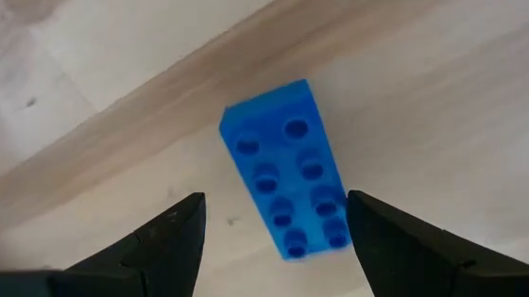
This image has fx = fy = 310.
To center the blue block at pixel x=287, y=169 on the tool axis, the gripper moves 0.005 m to the right and 0.014 m up.
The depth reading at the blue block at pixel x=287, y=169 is 0.107 m.
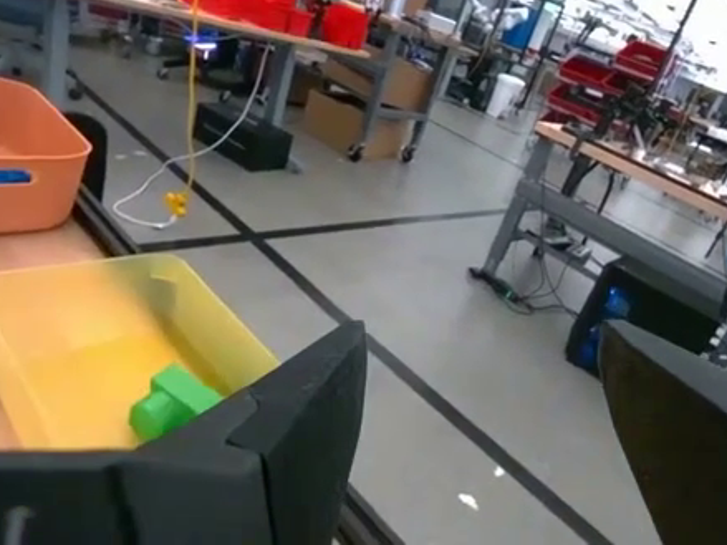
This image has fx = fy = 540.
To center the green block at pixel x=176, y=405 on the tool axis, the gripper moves 0.167 m to the left and 0.149 m down.
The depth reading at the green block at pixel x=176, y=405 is 0.328 m.
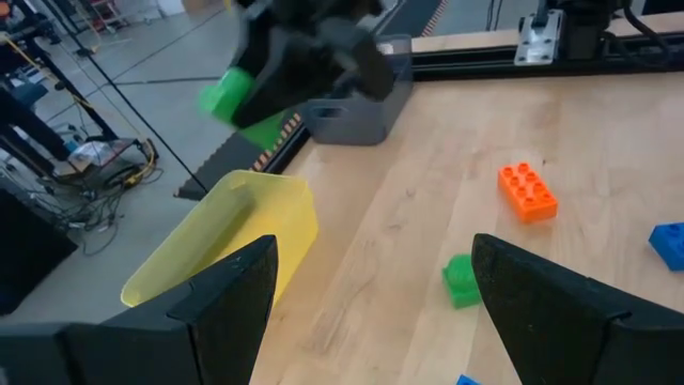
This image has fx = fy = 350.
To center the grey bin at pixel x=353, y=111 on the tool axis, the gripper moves 0.001 m to the left and 0.003 m up.
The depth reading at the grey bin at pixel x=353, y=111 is 0.463 m.
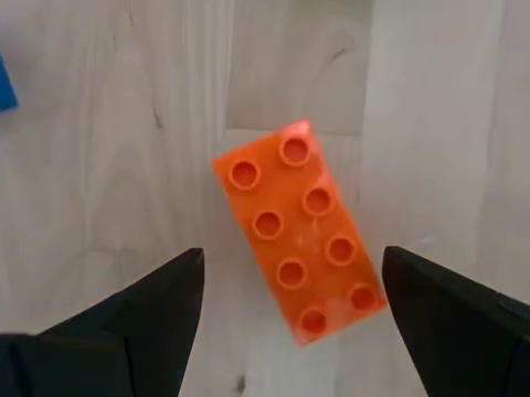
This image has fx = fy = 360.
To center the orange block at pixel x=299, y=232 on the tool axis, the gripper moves 0.002 m to the right and 0.009 m up.
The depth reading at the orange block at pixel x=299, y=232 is 0.107 m.
